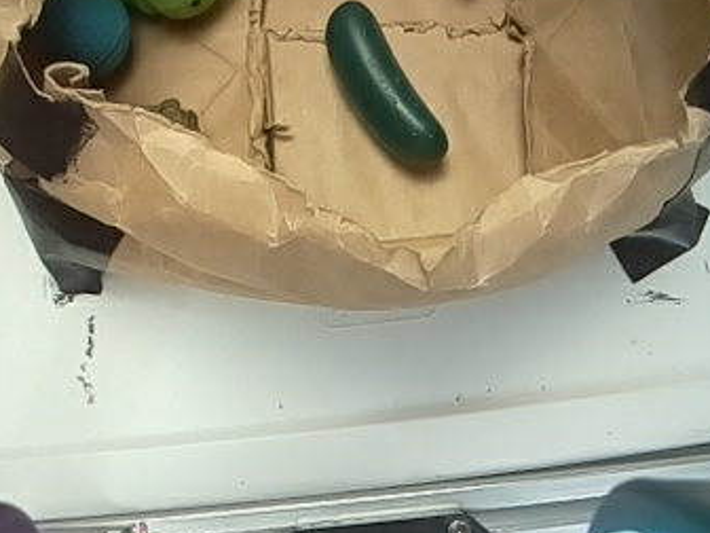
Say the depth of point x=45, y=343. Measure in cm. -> approximately 27.8 centimeters
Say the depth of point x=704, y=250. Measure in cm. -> approximately 29.5 centimeters
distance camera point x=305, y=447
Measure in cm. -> approximately 27.7 centimeters
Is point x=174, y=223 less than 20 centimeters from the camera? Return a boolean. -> true
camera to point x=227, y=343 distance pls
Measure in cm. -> approximately 28.2 centimeters
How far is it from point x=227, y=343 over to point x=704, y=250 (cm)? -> approximately 20.1 centimeters
